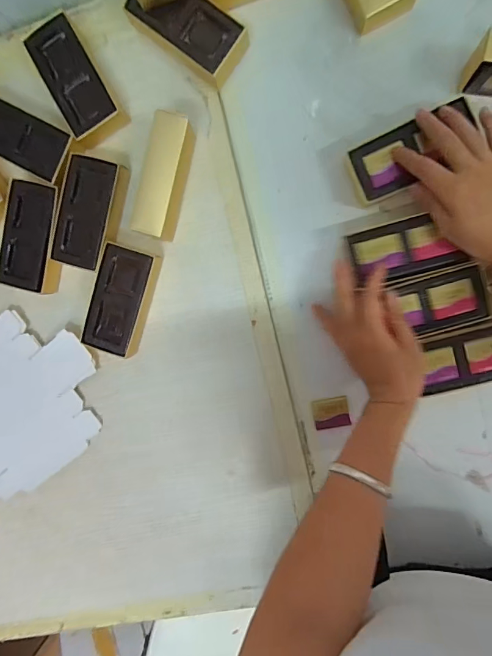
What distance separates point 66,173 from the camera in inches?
16.51

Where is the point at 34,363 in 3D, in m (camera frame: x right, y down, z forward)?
(-0.244, 0.041, 0.469)

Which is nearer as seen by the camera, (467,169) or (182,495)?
(467,169)

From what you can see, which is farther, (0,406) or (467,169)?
(0,406)

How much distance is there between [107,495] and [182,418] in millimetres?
139

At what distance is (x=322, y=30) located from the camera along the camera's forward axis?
1.304ft

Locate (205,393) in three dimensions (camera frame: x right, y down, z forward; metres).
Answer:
(-0.046, 0.074, 0.463)

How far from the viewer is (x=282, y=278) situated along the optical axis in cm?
43.7

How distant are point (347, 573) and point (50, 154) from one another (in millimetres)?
475

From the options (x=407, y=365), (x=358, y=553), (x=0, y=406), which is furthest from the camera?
(x=0, y=406)

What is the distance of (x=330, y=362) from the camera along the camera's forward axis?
0.440m

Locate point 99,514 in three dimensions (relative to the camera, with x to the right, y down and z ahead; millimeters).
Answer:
(-181, 230, 500)

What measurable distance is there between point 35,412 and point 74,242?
20.9cm

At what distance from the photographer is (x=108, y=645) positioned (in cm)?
133.6

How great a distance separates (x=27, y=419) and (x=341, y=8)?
556mm

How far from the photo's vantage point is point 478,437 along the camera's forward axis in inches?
16.83

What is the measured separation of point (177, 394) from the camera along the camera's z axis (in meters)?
0.466

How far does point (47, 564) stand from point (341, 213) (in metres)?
0.558

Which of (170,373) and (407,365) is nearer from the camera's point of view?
(407,365)

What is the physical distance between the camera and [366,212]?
1.385ft

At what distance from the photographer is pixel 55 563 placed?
51.7cm

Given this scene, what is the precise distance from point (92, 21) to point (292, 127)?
0.244 m

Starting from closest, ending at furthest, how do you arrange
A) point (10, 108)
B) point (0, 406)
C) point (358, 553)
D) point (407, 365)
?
point (358, 553), point (407, 365), point (10, 108), point (0, 406)
